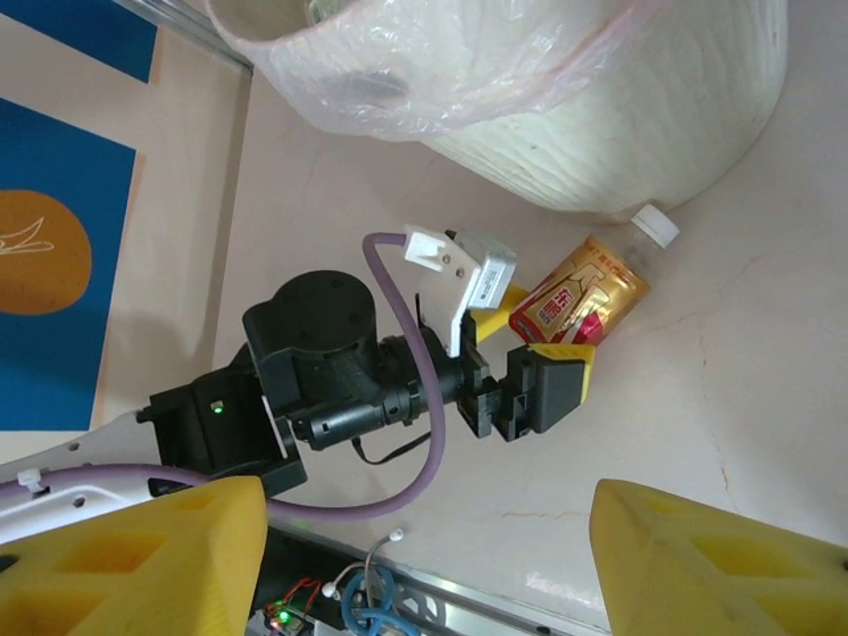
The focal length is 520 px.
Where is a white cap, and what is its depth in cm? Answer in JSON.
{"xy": [649, 219], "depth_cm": 37.0}
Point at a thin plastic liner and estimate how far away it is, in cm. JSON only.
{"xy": [387, 69], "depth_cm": 19.8}
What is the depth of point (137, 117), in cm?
77.6
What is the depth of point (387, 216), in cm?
58.5
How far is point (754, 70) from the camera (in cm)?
29.6
